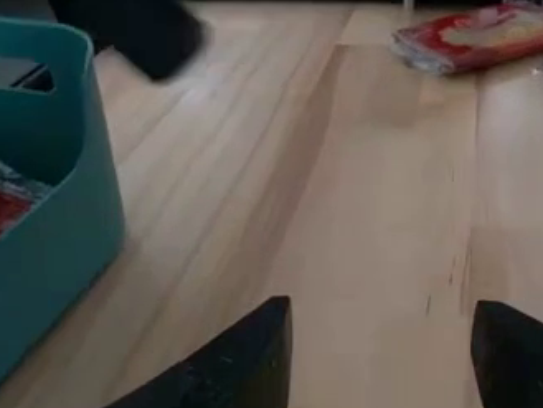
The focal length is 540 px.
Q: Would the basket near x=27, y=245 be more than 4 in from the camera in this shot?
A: yes
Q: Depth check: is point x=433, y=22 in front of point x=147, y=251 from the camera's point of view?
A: no
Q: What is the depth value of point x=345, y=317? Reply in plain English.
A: It's about 10.8 in away.
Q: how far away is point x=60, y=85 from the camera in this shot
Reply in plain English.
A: Roughly 12.6 in from the viewpoint.
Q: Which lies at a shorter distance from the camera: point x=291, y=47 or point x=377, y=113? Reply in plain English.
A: point x=377, y=113
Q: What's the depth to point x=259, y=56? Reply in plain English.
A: About 21.5 in from the camera.
